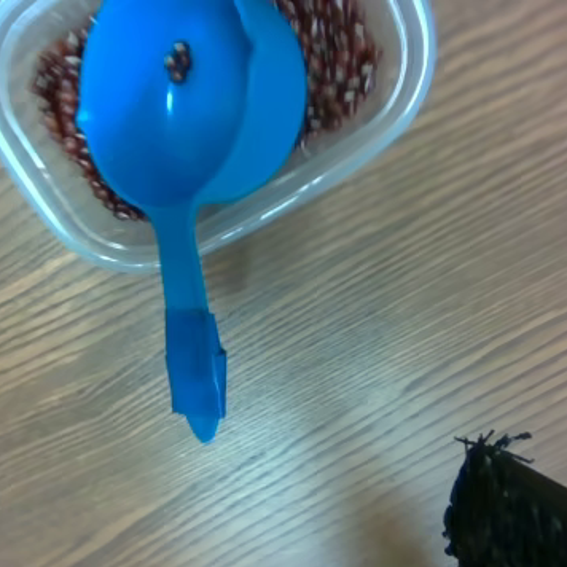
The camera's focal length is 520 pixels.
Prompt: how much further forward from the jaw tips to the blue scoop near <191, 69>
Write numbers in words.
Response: one hundred forty-three millimetres

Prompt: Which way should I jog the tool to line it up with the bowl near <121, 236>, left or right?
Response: left

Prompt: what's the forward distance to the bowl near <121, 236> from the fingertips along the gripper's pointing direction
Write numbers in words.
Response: one hundred thirty millimetres

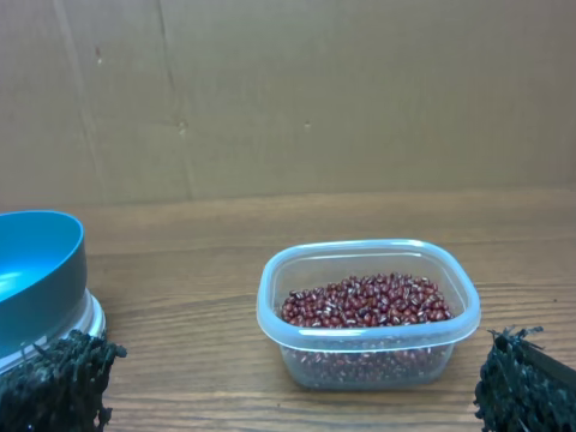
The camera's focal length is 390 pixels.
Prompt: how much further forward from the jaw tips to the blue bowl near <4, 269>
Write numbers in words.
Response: two hundred thirty-eight millimetres

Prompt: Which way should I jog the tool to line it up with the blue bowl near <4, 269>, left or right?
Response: left

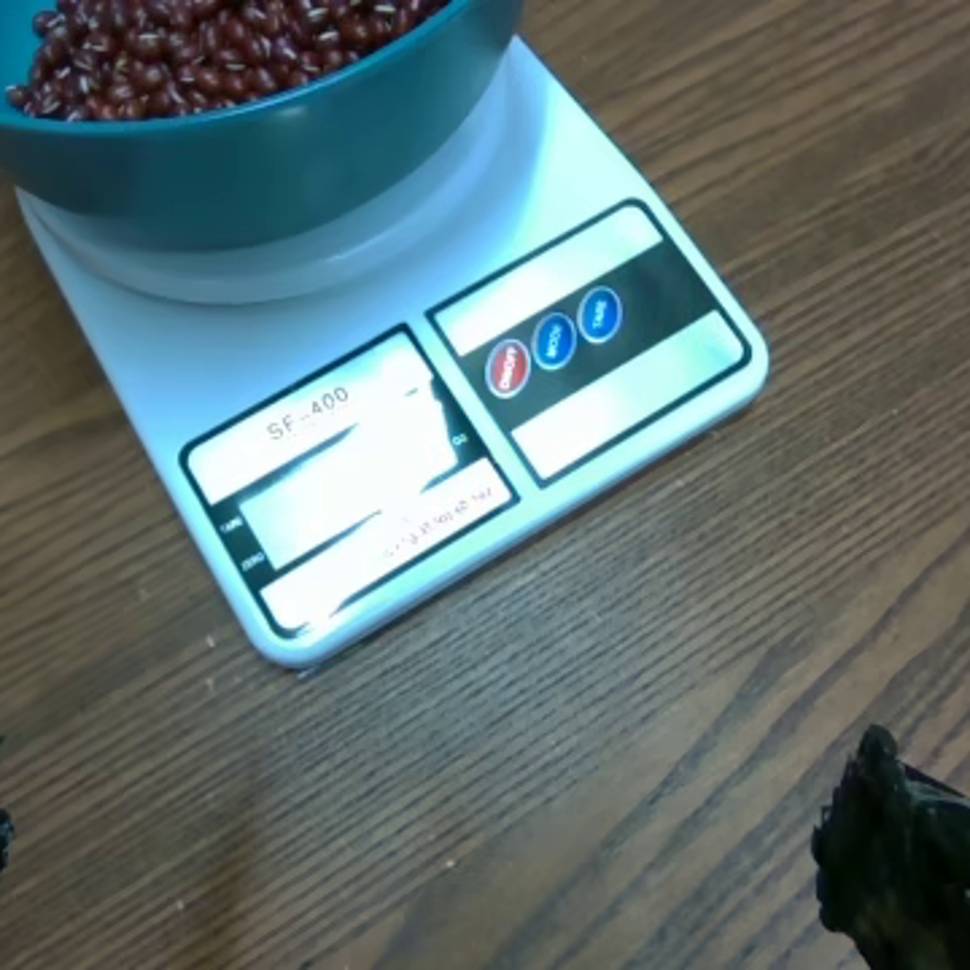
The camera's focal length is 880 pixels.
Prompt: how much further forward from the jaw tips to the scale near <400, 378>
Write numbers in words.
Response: one hundred forty-five millimetres

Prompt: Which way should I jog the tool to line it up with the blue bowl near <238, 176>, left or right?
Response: left

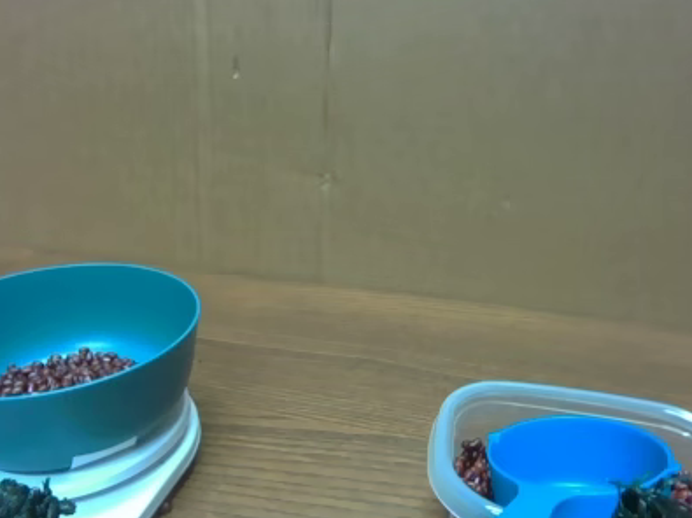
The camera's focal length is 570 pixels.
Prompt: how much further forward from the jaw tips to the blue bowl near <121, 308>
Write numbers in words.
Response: two hundred ninety-nine millimetres

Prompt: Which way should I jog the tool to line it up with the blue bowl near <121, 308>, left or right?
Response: left

